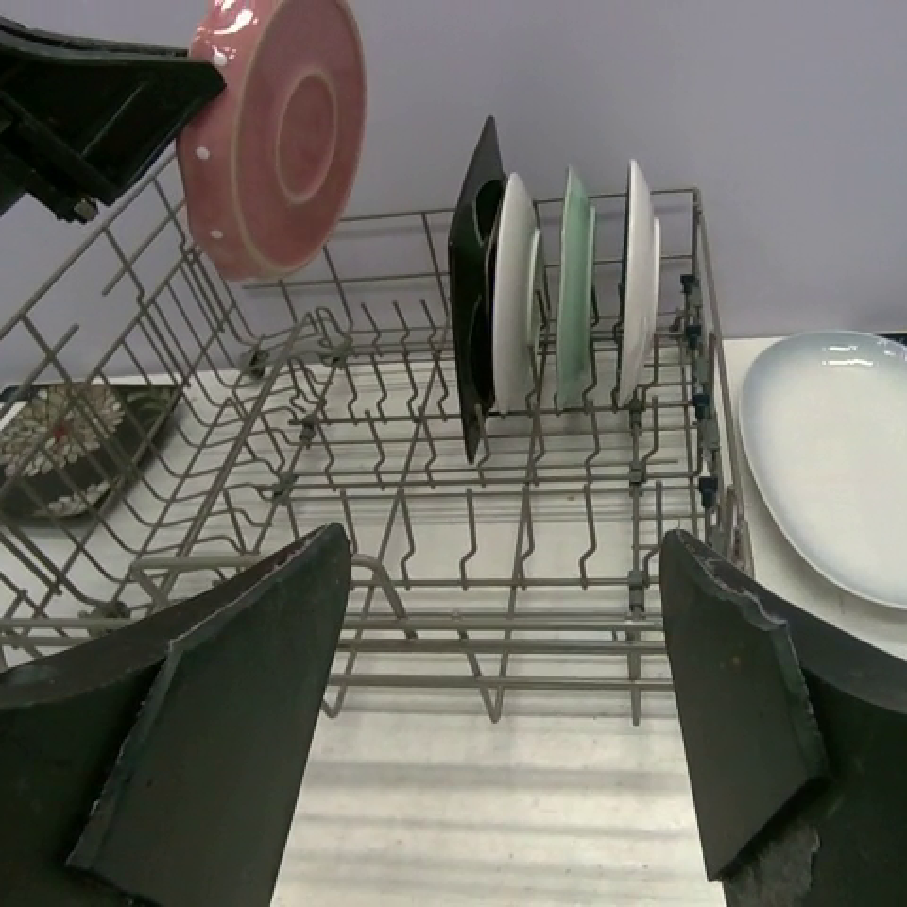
Is the pink plate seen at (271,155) within a radius of 21 cm around the gripper fingertips? No.
